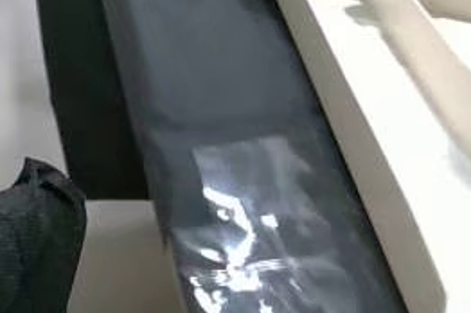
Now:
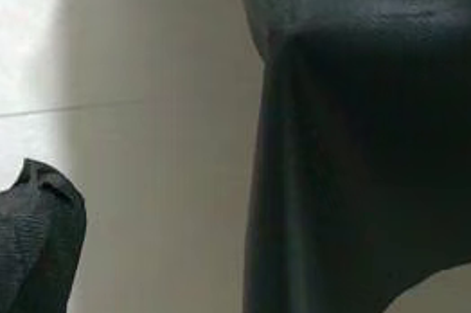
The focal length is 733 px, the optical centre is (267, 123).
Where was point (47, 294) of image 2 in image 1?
on the gripper
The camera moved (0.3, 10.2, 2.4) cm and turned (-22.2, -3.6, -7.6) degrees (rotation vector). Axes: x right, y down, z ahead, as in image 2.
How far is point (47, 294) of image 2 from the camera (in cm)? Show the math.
In image 1: it moves with the camera, so can't triangulate
Depth ≈ 8.5 cm
